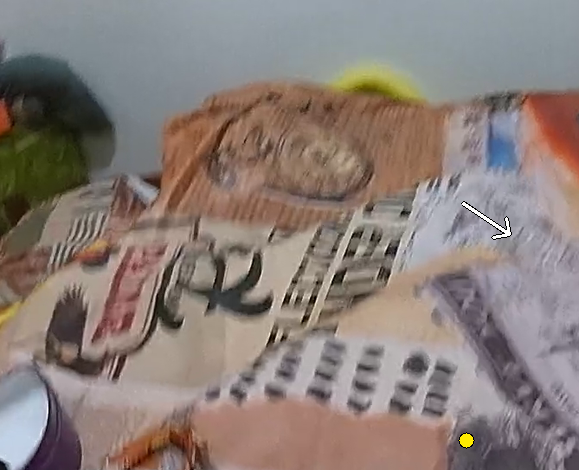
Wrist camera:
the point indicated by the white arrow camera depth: 0.373 meters
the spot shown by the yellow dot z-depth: 0.189 meters
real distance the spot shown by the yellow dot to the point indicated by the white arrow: 0.222 meters
